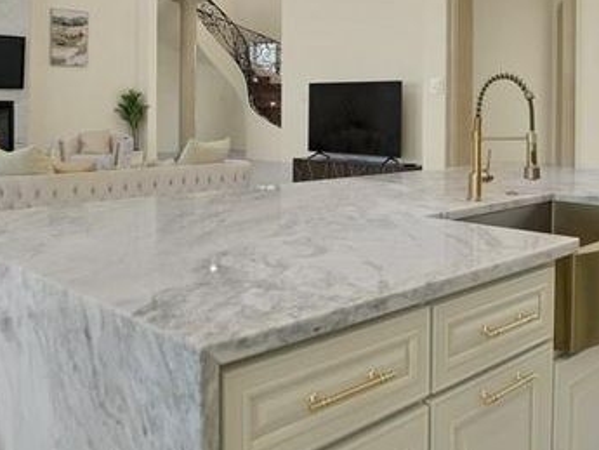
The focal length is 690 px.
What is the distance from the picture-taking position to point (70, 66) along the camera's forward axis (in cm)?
1104

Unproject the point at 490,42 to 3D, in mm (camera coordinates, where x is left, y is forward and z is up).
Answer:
(-1926, 6637, 1836)

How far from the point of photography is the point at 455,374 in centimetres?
143

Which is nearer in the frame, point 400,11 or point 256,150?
point 400,11

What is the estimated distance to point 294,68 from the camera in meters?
8.71

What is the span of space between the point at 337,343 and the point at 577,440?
1028 mm

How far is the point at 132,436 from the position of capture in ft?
3.82

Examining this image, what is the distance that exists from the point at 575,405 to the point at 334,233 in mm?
780

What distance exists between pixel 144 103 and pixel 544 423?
10695 mm

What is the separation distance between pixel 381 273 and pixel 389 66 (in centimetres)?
637

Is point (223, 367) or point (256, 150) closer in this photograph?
point (223, 367)

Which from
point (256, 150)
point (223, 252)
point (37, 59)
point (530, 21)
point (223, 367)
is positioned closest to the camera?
point (223, 367)

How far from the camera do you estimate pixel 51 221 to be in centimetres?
199

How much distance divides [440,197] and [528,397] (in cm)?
94

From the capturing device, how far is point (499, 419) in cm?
157

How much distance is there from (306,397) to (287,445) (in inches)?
3.0

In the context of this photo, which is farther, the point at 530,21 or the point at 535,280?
the point at 530,21

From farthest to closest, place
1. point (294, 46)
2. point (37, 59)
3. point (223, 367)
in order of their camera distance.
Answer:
point (37, 59) → point (294, 46) → point (223, 367)

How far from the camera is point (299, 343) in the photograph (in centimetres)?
114

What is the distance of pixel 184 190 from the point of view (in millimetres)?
5315

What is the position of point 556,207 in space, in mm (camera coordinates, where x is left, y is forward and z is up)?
(-1038, 2728, 75)

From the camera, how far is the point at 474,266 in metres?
1.44

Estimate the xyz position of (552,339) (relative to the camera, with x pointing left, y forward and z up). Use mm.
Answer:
(-629, 1719, -276)
